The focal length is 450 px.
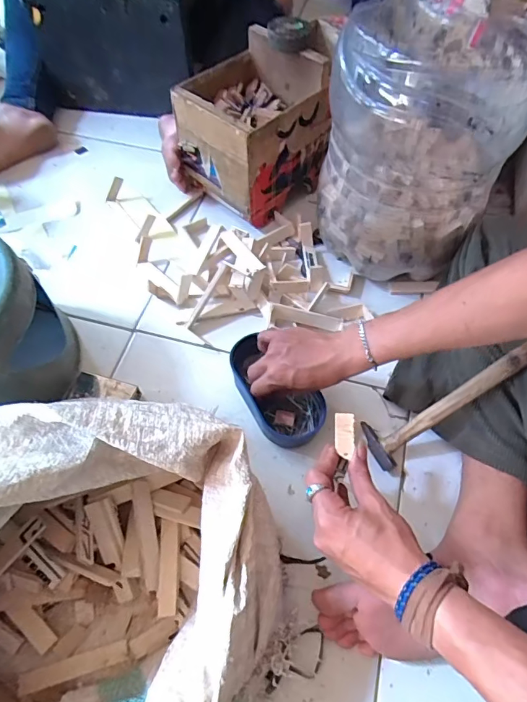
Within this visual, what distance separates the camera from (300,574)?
47.7 centimetres

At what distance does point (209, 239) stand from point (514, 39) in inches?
18.72

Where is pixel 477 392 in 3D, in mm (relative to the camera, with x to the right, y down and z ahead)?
(243, 48, 495)

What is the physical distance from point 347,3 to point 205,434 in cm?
129.1

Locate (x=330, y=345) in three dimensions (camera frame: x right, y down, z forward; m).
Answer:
(0.076, -0.005, 0.497)

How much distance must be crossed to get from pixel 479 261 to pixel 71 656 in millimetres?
625

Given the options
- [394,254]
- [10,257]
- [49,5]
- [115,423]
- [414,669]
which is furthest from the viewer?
[49,5]

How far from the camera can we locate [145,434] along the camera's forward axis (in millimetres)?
377

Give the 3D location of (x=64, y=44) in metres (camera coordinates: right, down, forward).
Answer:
(-0.338, -0.522, 0.803)

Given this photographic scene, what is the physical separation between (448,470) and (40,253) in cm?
66.8

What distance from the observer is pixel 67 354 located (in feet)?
1.988

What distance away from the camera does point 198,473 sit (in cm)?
40.6

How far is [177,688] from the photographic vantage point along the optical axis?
35.5 cm

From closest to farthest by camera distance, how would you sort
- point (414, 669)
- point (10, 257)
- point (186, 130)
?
1. point (414, 669)
2. point (10, 257)
3. point (186, 130)

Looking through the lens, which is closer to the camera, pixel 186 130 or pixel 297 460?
pixel 297 460

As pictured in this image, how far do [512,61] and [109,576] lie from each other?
0.767m

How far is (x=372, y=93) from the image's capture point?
51.5 cm

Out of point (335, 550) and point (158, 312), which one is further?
point (158, 312)

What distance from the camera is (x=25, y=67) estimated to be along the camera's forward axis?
833 millimetres

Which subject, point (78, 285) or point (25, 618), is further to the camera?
point (78, 285)

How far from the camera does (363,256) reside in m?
0.633

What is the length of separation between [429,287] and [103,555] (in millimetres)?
562

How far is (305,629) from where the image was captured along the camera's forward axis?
0.445 m
